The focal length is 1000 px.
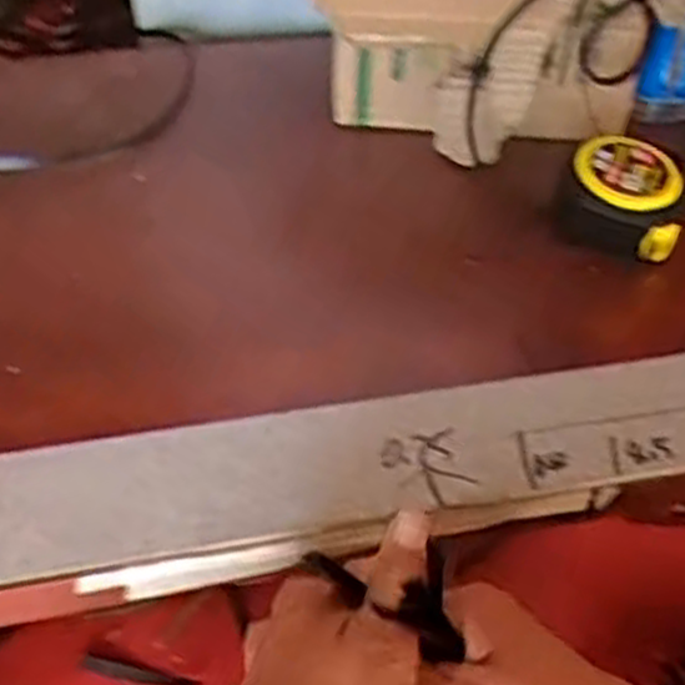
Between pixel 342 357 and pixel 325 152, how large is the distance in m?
0.20

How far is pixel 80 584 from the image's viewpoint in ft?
1.60

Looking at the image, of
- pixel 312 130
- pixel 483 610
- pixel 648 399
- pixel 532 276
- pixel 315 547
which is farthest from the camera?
pixel 312 130

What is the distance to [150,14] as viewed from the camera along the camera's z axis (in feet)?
2.98

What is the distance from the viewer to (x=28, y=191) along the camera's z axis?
0.70 meters

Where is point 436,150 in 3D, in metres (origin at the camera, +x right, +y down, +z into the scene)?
(0.070, -0.144, 0.746)

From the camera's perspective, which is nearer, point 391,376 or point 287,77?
point 391,376

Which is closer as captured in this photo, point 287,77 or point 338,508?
point 338,508

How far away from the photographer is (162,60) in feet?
2.71

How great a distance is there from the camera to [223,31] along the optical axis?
89.6 cm

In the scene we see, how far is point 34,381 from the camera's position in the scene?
0.59 meters

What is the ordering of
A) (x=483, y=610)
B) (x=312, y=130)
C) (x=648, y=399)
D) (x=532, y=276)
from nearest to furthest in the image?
(x=483, y=610)
(x=648, y=399)
(x=532, y=276)
(x=312, y=130)

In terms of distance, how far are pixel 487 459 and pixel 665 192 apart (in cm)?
22.7

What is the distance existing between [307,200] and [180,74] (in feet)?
0.66

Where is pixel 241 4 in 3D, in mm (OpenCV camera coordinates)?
(-87, -293, 867)

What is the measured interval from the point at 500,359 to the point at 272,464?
15.9 cm

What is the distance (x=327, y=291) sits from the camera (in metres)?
0.62

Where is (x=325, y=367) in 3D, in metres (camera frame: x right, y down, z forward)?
(-0.010, 0.015, 0.603)

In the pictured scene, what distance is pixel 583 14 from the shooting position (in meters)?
0.69

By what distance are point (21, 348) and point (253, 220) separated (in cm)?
17.2

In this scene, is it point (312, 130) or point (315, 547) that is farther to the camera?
point (312, 130)

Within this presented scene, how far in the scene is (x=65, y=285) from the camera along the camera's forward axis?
2.063 ft

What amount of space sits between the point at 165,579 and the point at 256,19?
54.6 cm
